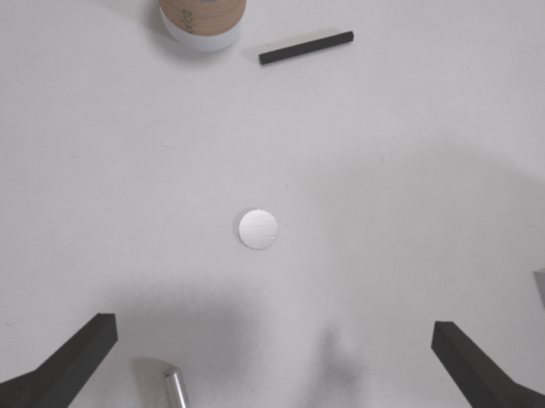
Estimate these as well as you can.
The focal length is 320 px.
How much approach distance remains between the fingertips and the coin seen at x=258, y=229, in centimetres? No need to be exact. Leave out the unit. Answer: 9
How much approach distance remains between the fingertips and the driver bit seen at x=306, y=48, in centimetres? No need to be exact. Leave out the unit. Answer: 13
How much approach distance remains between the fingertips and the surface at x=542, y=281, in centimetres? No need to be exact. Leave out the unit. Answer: 11
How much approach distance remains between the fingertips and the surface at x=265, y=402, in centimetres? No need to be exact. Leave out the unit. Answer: 6
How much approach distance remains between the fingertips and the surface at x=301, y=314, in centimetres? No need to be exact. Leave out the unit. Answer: 8
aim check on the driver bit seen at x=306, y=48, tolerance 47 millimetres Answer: No.
